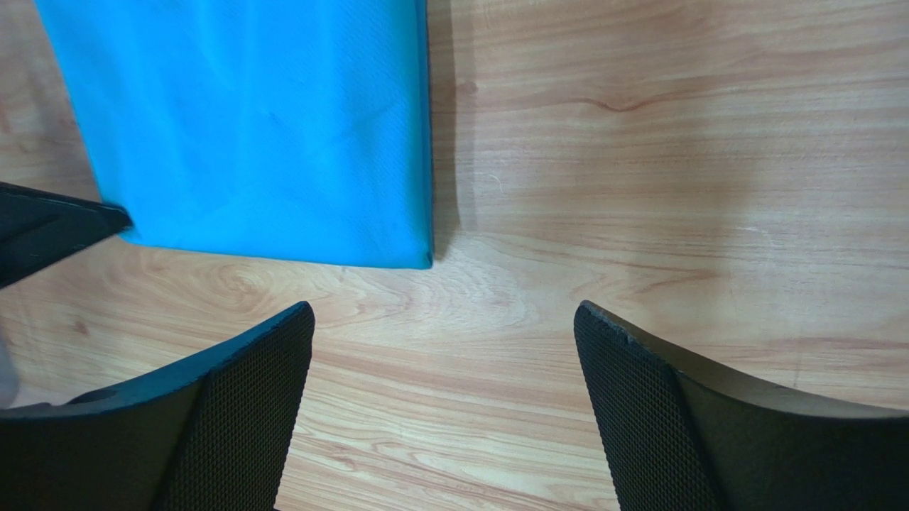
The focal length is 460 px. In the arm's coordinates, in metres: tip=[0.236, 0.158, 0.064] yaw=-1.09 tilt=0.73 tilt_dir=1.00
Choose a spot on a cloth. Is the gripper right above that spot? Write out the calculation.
Cloth: pixel (256, 117)
Spot straight below the gripper: (501, 262)
Gap right in the image ≈ -0.105 m
Gap up in the image ≈ 0.062 m
Image right, in the arm's axes = (cos(yaw), sin(yaw)) = (cos(-1.09), sin(-1.09)) = (0.462, -0.887)
Image up, in the arm's axes = (-sin(yaw), cos(yaw)) = (0.887, 0.462)
Move = gap right × image right + gap up × image up = -0.105 × (0.462, -0.887) + 0.062 × (0.887, 0.462) = (0.006, 0.122) m
New position = tip + move = (0.236, 0.158) + (0.006, 0.122) = (0.242, 0.280) m
Length of the move = √(0.006² + 0.122²) = 0.122 m
Lined up (within 0.02 m)? 0.122 ≥ 0.02, so no
